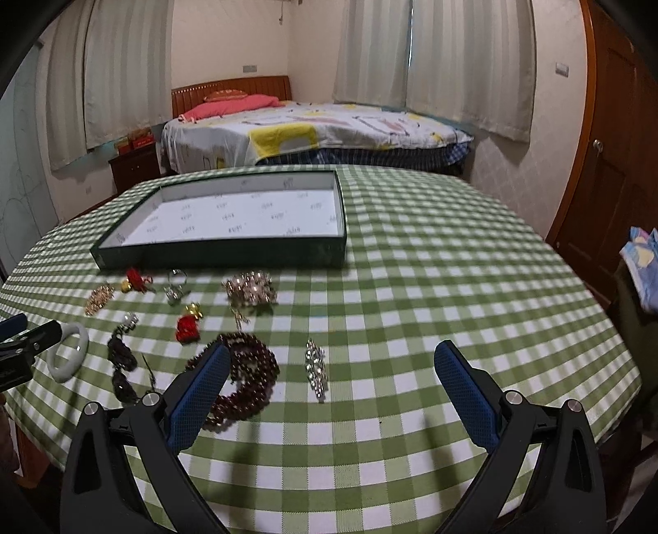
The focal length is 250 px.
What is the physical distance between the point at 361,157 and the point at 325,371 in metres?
0.86

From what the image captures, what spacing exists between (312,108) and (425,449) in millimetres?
1973

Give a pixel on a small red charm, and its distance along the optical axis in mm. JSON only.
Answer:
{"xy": [188, 325], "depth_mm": 174}

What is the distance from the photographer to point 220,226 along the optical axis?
311 mm

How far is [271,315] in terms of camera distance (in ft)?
0.66

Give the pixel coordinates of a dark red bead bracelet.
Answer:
(243, 380)

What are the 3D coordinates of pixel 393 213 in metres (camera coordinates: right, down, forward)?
(0.087, -0.088, 0.349)

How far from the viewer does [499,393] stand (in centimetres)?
6.8

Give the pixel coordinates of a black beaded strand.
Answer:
(121, 362)

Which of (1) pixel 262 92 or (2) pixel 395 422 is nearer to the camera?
(2) pixel 395 422

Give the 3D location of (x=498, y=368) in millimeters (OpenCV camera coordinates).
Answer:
(131, 74, 159)

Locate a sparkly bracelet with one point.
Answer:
[251, 288]

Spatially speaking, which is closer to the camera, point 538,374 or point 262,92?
point 538,374

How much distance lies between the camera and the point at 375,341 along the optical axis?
0.18 meters

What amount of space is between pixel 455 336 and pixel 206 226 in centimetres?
32.2

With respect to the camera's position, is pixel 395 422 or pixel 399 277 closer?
pixel 395 422

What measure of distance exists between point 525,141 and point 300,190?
5.141 feet

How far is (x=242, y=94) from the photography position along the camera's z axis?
180.7cm

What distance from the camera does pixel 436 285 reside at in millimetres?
233

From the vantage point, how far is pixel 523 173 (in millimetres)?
1169

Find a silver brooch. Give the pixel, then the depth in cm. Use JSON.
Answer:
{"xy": [316, 368], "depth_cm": 16.4}

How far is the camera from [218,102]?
169.7 cm

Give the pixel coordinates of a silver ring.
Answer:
[176, 286]
